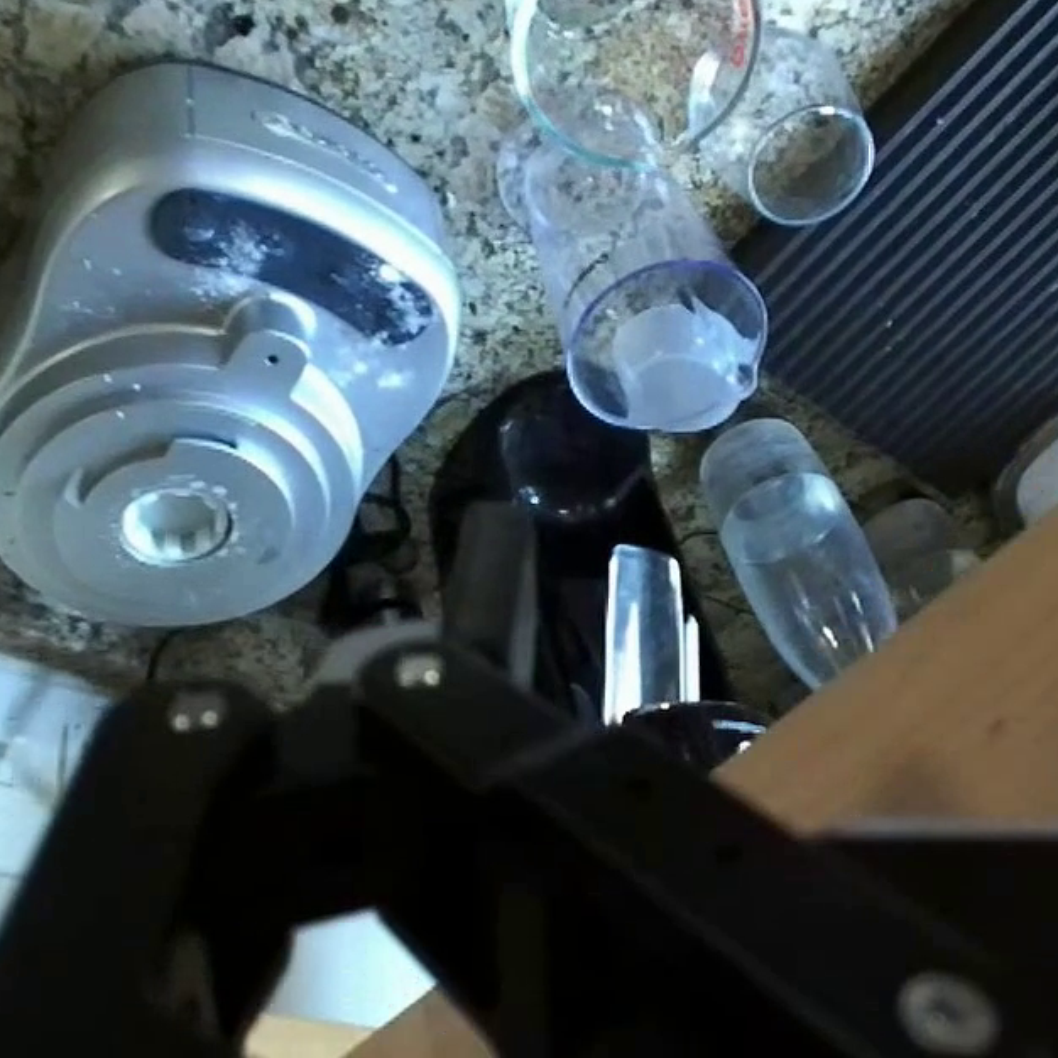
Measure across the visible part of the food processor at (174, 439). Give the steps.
Actual size ≈ 27.9 cm
Edges: (95, 621), (320, 106)
Size in the image = √((320 - 95)² + (621 - 106)²) = 562 px
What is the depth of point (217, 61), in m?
0.622
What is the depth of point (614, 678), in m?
0.655
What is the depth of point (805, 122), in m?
0.626
